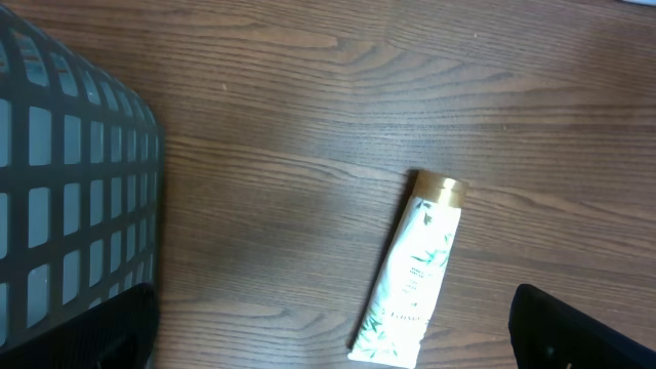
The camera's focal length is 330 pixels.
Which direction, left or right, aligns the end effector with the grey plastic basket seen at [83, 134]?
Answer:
Left.
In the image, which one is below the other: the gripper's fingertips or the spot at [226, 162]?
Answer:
The gripper's fingertips.
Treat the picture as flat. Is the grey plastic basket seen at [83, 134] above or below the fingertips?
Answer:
Above.
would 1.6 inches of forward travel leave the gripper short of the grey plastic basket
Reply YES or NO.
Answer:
YES.
